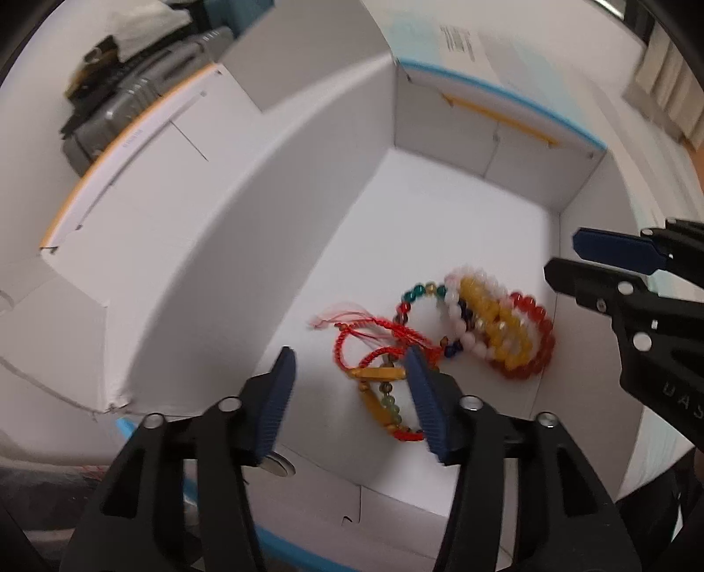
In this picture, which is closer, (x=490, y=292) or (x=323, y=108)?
(x=323, y=108)

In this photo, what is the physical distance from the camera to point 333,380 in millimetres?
195

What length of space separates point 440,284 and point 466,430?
164 mm

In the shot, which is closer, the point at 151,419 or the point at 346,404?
the point at 151,419

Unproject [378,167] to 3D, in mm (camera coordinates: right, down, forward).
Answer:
(31, -134, 277)

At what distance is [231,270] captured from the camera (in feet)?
0.45

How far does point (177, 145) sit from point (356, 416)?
356 mm

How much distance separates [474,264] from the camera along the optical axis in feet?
0.74

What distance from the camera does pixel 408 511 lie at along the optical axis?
0.457 feet

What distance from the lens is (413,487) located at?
0.16 m

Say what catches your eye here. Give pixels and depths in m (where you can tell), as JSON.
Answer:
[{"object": "open white cardboard box", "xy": [219, 263], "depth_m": 0.125}, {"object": "red cord bracelet", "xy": [378, 347]}]

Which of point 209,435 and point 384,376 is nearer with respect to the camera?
point 209,435

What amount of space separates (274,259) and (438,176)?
20.6 cm

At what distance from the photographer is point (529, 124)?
6.95 inches

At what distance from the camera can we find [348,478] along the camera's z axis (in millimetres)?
164

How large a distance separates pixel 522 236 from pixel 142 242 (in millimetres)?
420

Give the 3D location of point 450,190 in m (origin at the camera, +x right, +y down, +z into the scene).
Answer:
(0.106, -0.105, 0.261)

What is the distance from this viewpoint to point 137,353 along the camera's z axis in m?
0.09
